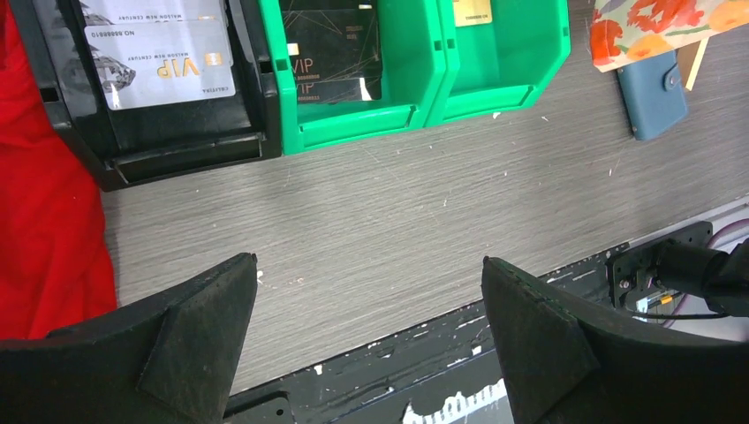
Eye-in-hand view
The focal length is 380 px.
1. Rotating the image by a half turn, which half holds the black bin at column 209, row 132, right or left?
Right
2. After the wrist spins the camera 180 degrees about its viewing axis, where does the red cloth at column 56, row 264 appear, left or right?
Right
